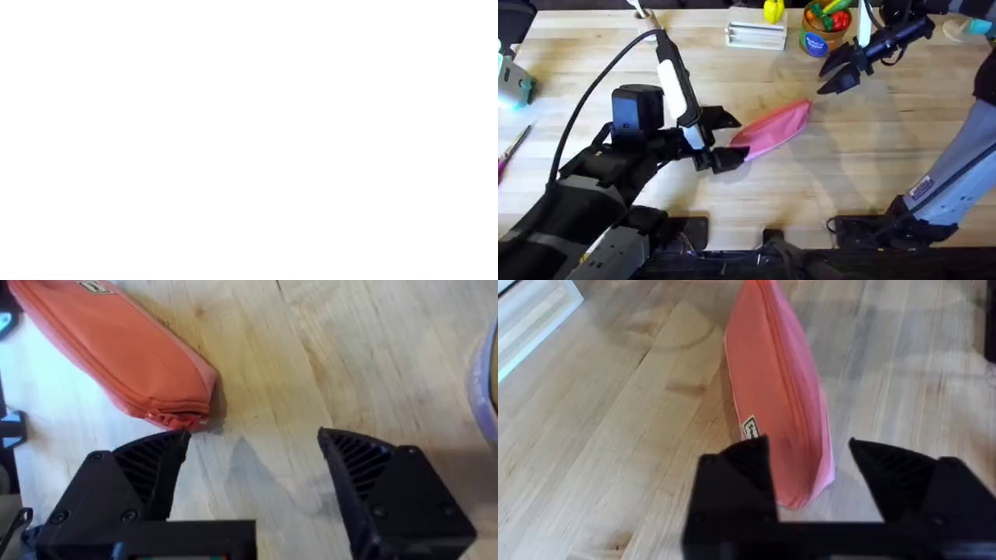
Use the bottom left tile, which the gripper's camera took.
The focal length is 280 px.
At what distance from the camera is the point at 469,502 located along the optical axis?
0.193 metres

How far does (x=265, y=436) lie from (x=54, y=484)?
1.040 feet

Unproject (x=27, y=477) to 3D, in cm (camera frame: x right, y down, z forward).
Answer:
(-32.5, 9.0, 41.2)

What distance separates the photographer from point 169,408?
229mm

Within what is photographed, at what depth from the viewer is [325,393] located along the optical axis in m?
0.237

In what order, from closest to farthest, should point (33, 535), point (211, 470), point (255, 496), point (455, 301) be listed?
point (455, 301), point (255, 496), point (211, 470), point (33, 535)

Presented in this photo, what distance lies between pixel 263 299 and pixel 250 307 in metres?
0.014

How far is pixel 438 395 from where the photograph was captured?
0.203m

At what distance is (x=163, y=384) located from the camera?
231 mm

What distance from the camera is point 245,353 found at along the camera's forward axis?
0.883 feet

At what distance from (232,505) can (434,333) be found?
218 mm

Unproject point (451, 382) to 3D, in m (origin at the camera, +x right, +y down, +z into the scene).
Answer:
(0.140, -0.024, 0.200)

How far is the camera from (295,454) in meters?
0.245

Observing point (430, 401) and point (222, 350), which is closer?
point (430, 401)

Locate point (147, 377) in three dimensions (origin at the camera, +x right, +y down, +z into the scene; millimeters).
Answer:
(-84, -31, 227)

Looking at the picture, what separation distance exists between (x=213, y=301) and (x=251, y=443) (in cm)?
14.6

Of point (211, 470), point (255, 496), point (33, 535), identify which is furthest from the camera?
point (33, 535)

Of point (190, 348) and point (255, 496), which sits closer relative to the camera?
point (255, 496)

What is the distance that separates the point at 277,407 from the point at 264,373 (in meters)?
0.034

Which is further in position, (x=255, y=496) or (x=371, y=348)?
(x=255, y=496)

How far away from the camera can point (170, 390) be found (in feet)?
0.760

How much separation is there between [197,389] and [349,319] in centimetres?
13.9

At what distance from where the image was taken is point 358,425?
0.225 metres
